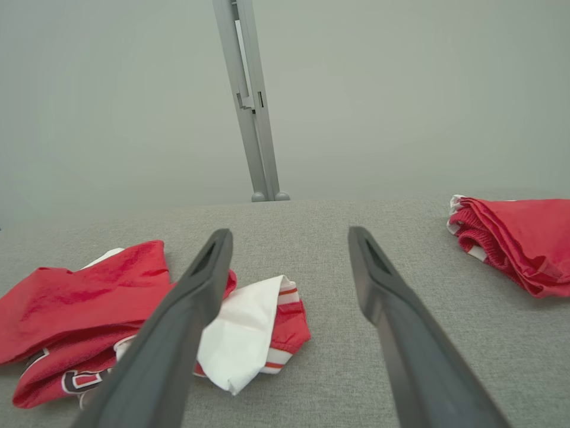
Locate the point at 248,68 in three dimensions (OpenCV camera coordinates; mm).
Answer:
(-80, -326, 652)

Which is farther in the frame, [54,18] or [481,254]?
[54,18]

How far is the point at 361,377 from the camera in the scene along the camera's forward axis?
22.3cm

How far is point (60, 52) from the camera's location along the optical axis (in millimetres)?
681

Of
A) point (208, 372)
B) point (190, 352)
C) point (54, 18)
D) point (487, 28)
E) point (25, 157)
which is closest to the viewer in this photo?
point (190, 352)

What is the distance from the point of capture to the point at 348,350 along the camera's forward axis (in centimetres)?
24.2

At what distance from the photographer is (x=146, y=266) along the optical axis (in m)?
0.333

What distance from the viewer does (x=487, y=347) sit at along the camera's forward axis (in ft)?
0.751

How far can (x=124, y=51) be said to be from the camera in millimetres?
666

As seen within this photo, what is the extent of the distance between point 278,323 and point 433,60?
2.037 ft

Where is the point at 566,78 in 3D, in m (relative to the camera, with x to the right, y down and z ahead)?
(0.575, -0.277, 0.582)

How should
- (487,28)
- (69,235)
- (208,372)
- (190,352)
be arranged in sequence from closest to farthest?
1. (190,352)
2. (208,372)
3. (69,235)
4. (487,28)

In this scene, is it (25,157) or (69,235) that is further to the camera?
(25,157)

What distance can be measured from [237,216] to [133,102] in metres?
0.497

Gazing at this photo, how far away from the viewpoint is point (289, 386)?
0.224 meters

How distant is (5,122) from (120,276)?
0.829m

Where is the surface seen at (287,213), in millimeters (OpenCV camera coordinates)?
(5, 0, 450)

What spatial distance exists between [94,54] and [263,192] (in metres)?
0.528

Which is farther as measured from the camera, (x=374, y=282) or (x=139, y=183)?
(x=139, y=183)

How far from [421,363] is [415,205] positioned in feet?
1.309

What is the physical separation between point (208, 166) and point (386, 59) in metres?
0.498

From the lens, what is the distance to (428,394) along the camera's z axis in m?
0.058

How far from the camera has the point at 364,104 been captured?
2.154ft
